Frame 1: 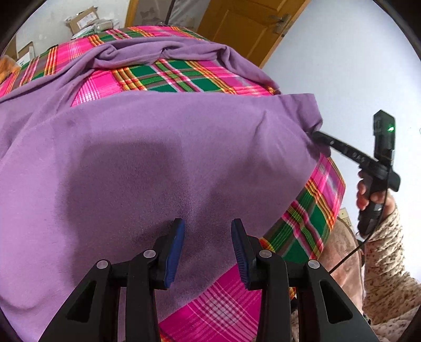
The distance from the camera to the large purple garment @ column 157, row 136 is 14.2 centimeters.
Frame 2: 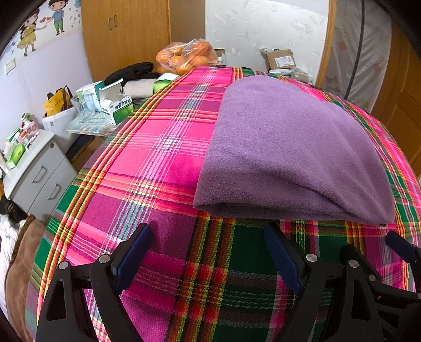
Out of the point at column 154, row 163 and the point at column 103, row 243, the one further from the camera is the point at column 154, row 163.
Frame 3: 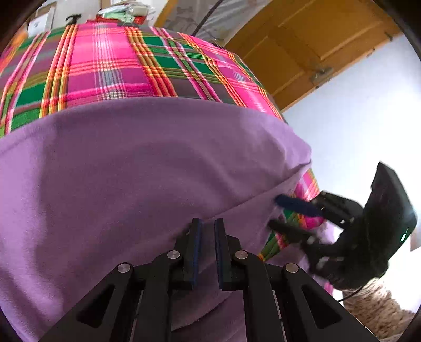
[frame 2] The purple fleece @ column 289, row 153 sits 11.0 centimeters from the camera.
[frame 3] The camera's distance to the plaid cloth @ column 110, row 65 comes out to 13.3 centimeters.
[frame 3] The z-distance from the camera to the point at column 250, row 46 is 102.0 centimeters.
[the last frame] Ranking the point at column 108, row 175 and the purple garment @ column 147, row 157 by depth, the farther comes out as the purple garment @ column 147, row 157.
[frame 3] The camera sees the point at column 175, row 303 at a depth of 8.8 centimeters.
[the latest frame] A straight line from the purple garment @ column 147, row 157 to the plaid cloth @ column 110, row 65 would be 14.2 centimeters long.
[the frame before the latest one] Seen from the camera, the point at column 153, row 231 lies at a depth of 11.8 centimeters.
